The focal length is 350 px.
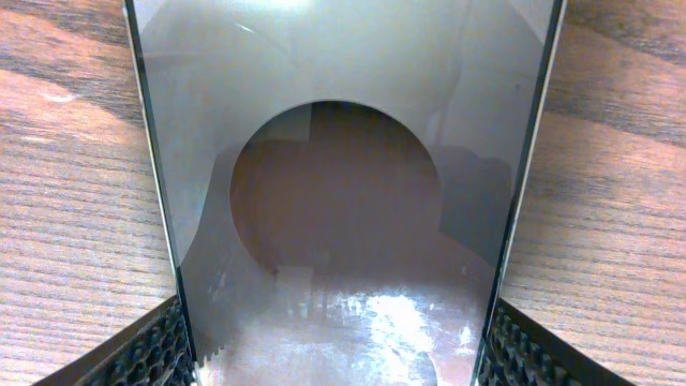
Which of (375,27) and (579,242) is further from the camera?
(579,242)

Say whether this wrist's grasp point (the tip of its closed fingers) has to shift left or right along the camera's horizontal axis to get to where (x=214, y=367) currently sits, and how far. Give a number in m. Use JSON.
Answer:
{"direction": "left", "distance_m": 0.034}

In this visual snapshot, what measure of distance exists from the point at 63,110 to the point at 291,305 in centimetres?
6.8

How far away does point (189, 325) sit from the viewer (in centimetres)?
8.6

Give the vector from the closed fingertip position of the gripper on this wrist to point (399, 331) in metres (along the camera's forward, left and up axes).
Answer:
(-0.008, -0.014, -0.001)

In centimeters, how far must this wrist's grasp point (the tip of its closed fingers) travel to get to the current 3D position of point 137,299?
5.7

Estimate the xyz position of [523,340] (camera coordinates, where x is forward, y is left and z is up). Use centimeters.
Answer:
(7.0, -3.6, -3.0)

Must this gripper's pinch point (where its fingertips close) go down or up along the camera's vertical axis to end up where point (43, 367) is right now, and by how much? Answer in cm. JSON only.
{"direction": "down", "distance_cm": 2.0}

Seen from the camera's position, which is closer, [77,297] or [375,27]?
[375,27]

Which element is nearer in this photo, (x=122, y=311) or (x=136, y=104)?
(x=136, y=104)

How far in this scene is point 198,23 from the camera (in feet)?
0.207

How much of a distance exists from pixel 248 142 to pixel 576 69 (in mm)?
71

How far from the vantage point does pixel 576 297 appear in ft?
0.311

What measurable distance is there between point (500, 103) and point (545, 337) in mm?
48

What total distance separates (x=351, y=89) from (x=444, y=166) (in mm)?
25

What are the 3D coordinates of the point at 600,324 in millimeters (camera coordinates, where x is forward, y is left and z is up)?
(98, -73, -37)

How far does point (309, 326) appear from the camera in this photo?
0.087 metres

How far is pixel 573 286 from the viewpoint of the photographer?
0.094 m

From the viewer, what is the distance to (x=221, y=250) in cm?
8.0

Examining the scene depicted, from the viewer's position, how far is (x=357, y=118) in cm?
7.0

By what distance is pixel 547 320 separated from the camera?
0.320 feet

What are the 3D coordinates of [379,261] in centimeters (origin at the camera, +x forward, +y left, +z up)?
(8.1, -0.8, -1.6)

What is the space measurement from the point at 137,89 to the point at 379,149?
54mm

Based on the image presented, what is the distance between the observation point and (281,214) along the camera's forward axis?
7.7 cm

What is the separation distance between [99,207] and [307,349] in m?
0.063
